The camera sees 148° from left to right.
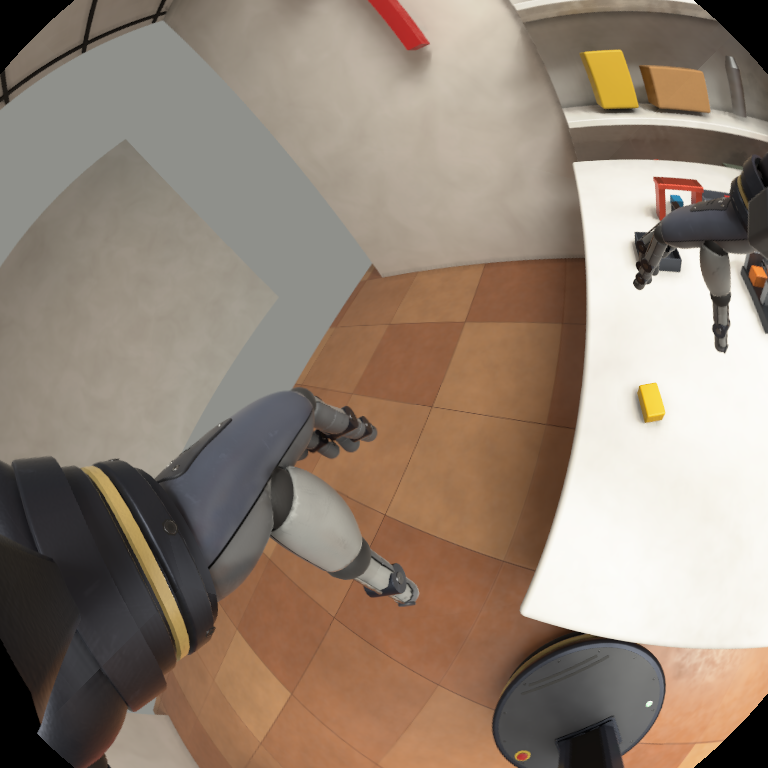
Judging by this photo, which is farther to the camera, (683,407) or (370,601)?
(370,601)

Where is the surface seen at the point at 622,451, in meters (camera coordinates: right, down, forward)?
(0.348, 0.099, 0.328)

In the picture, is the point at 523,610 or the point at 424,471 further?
the point at 424,471

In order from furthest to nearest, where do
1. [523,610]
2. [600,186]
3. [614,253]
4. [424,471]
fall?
1. [424,471]
2. [600,186]
3. [614,253]
4. [523,610]

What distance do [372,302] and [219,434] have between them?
8.063 feet

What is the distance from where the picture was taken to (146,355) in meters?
2.63

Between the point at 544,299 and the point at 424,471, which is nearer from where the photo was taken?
the point at 424,471

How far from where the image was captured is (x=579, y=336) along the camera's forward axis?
4.169 feet

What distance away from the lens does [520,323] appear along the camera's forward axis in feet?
4.99

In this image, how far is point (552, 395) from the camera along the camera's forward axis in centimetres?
120.6

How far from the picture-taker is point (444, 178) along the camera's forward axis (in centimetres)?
150.4

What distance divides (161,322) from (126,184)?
185.5cm

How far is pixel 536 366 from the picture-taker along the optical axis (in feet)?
4.36

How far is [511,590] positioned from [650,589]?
83.7 cm

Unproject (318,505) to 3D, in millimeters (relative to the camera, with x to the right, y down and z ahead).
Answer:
(-22, 41, 92)

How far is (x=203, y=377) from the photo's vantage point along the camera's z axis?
3228 mm

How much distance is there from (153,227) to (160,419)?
230.4 cm

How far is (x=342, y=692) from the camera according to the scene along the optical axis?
0.83 metres

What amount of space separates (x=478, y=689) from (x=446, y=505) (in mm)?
833

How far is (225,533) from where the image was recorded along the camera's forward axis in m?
0.06

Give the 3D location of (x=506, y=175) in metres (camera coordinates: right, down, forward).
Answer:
(0.700, -1.192, 1.306)

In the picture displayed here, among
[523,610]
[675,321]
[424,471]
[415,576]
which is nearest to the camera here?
[523,610]

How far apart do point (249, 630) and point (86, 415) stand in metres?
2.84
